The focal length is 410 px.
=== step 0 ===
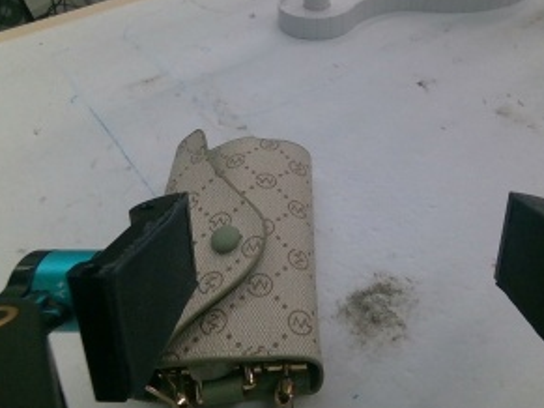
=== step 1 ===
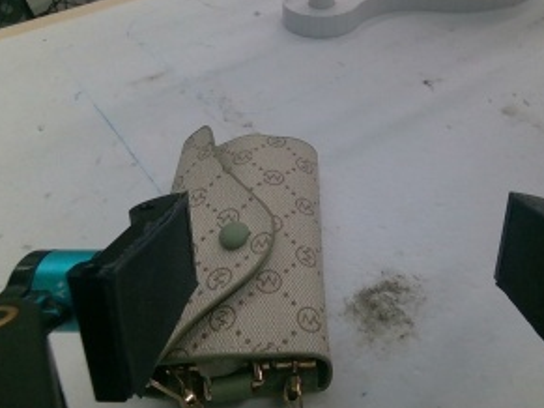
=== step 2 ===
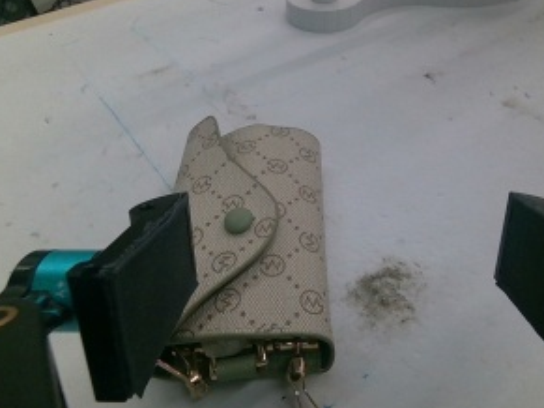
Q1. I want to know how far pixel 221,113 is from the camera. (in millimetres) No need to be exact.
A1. 240

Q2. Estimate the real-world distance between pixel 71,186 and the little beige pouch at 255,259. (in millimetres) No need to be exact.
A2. 123

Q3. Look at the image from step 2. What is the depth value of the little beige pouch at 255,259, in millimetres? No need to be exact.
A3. 134

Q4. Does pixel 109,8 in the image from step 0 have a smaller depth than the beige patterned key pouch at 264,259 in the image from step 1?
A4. No.

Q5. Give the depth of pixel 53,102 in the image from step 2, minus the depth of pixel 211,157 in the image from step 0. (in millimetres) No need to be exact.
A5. 89

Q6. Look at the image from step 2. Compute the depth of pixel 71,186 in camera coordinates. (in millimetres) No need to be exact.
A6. 210

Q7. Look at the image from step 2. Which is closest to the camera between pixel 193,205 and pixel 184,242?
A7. pixel 184,242

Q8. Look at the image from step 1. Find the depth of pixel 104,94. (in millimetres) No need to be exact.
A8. 265

